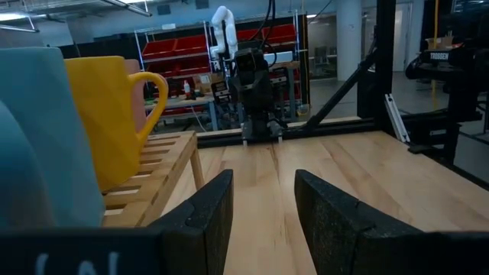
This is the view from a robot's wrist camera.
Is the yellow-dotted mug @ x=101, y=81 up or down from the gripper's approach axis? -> up
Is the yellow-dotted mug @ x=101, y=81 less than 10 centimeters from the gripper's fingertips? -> no
